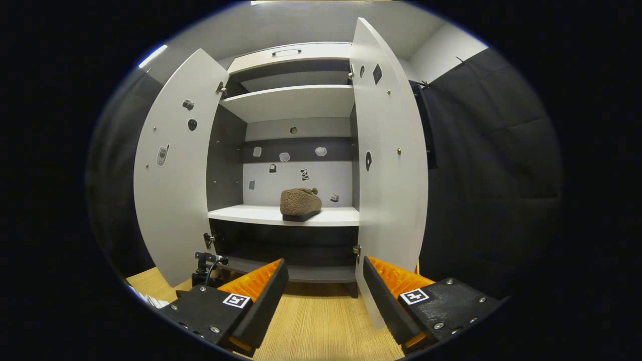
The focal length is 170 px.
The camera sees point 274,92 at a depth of 41.3 cm.
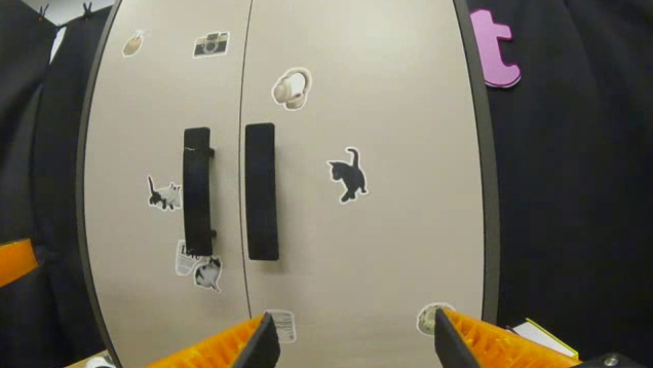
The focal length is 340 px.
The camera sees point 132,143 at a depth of 36.9 cm.
